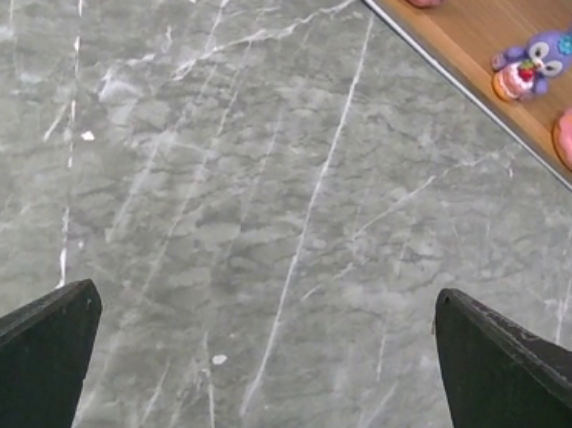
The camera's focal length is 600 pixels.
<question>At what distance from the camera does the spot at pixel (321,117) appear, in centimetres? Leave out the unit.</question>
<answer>41.1</answer>
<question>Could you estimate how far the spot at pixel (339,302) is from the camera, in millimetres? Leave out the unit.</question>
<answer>376</answer>
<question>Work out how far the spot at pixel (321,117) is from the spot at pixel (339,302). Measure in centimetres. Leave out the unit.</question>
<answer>12.7</answer>
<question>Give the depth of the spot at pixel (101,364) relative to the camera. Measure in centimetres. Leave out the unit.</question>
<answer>30.2</answer>
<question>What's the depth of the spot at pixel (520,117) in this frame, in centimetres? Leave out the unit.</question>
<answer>49.2</answer>
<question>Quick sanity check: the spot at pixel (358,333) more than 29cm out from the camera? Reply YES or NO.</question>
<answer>YES.</answer>
